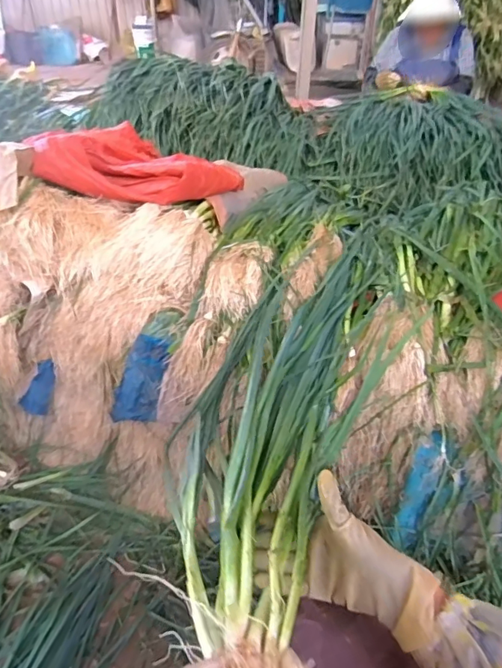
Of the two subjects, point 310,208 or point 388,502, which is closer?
point 388,502

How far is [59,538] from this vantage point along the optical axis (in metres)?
0.967

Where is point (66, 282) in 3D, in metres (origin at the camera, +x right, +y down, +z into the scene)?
(-0.354, -0.100, 0.883)

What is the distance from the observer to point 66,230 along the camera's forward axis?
87.9cm

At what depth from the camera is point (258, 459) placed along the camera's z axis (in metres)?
0.533

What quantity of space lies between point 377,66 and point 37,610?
2.662 metres

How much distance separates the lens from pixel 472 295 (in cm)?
77.5

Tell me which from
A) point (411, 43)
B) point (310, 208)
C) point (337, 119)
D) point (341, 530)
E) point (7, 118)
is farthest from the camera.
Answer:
point (411, 43)

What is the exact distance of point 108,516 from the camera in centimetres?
101.5

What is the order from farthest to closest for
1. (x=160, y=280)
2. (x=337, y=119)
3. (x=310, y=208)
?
(x=337, y=119)
(x=310, y=208)
(x=160, y=280)

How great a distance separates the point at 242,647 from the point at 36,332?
822mm

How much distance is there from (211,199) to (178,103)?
2.722 feet

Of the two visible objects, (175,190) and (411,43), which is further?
(411,43)

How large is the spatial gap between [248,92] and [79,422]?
1.308 metres

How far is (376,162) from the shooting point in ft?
5.148

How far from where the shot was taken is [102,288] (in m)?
0.881

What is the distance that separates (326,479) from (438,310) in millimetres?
434

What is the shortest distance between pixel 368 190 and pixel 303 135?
33.8 centimetres

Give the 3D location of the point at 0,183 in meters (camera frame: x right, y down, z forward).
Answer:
(-0.469, -0.283, 0.863)

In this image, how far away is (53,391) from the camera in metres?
1.034

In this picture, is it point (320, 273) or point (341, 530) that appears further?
point (320, 273)

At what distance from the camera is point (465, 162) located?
152.5 cm

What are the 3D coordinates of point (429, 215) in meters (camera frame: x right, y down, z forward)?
(0.417, -0.277, 1.075)
